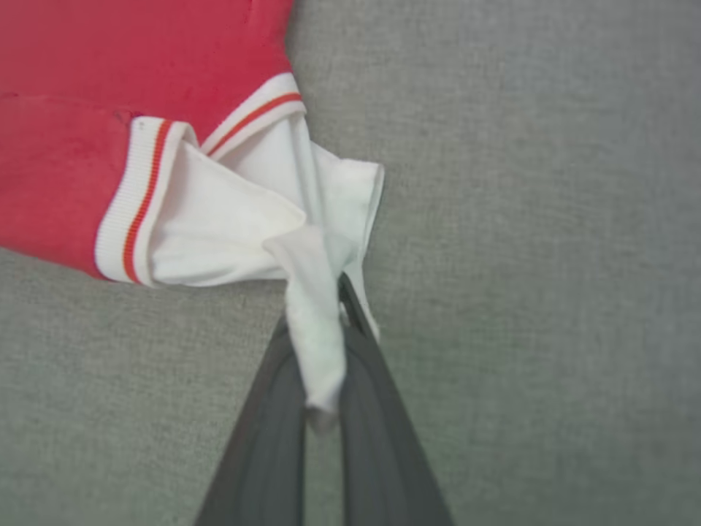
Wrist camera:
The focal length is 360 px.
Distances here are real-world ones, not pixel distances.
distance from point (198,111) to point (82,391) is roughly 0.123 m
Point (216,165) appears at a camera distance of 0.124 m.
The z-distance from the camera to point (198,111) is 0.143 m.
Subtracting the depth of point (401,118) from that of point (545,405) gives -0.025 m.
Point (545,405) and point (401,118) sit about 0.126 m from each other.
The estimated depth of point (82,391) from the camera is 0.130 m.
